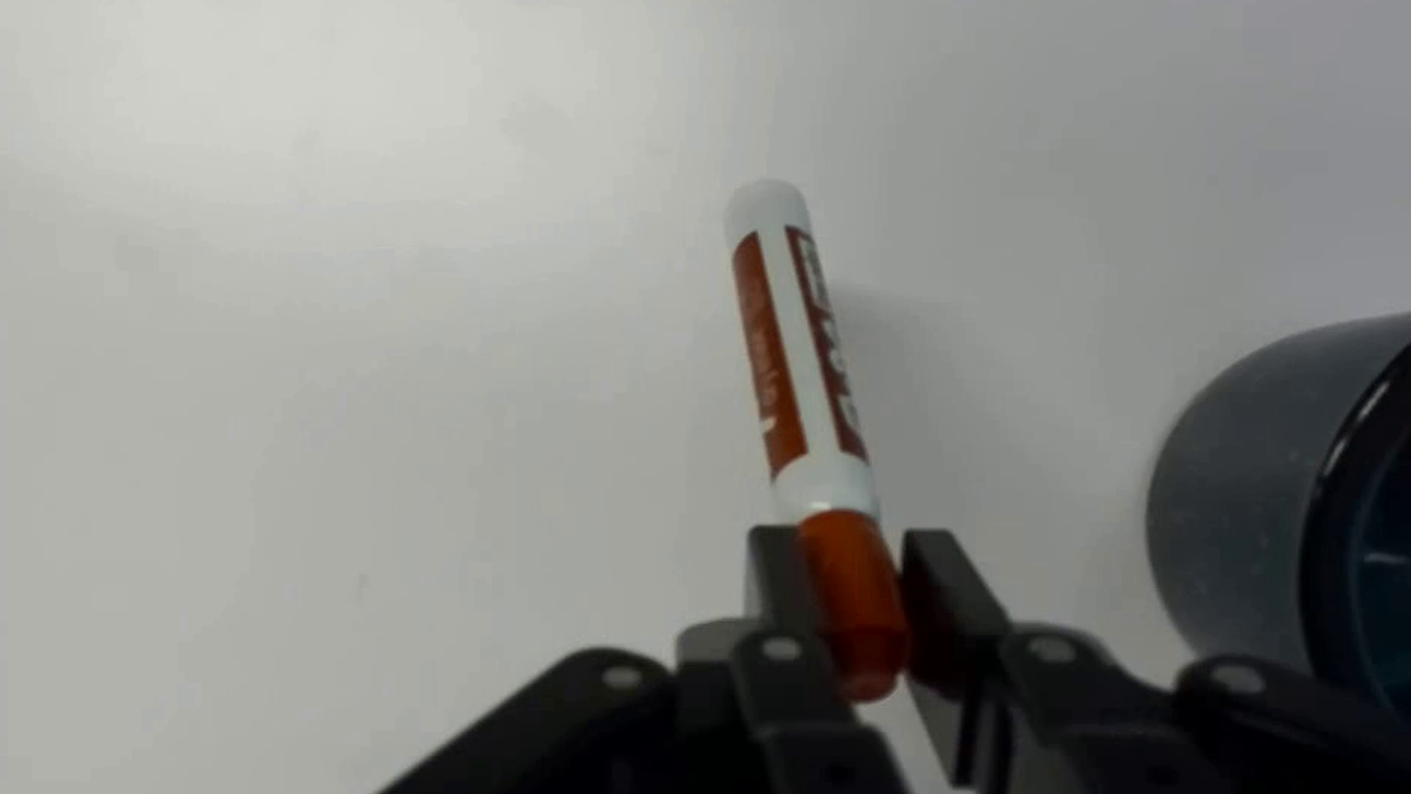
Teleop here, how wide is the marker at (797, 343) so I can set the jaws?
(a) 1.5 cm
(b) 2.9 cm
a
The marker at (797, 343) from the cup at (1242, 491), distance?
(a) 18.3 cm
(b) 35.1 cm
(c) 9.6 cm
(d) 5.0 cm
c
